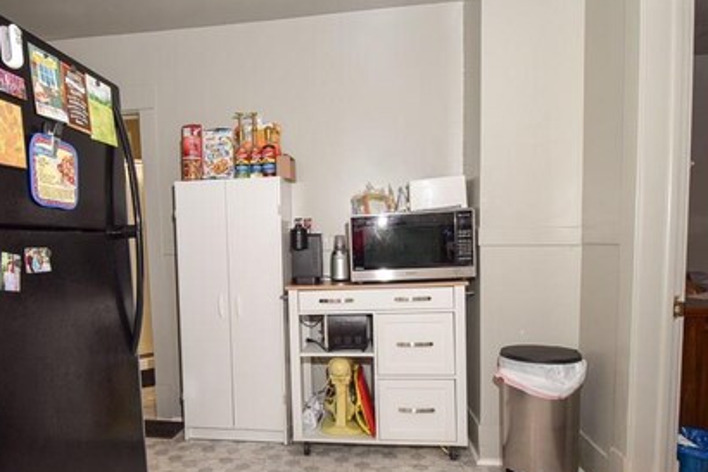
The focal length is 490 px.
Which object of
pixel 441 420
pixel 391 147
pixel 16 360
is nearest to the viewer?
pixel 16 360

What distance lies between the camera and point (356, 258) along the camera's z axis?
8.59ft

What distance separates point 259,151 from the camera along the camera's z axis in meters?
2.77

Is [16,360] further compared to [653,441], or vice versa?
[653,441]

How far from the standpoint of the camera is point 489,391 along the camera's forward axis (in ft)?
8.14

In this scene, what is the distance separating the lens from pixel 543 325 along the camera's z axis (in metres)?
2.48

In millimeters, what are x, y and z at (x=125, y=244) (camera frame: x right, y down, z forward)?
(-760, 30, 1544)

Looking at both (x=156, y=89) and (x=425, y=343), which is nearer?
(x=425, y=343)

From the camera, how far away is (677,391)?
201 centimetres

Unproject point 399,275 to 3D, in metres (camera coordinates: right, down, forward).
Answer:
(0.22, 0.22, 2.59)

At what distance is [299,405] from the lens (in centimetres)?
255

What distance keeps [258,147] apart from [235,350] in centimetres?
115

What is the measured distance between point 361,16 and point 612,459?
2626 mm

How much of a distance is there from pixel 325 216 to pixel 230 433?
140 cm

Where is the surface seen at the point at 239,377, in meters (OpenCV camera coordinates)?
(-0.65, 0.80, 2.62)

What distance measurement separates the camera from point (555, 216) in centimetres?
249

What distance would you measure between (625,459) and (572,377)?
0.36m

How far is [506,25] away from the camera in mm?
2507

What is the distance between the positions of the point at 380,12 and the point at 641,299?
2094 millimetres

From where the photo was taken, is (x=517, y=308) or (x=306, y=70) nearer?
(x=517, y=308)

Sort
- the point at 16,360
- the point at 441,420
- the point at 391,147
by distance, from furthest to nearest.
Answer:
the point at 391,147 > the point at 441,420 > the point at 16,360

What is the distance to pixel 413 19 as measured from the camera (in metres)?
3.04

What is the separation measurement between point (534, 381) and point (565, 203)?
88 centimetres
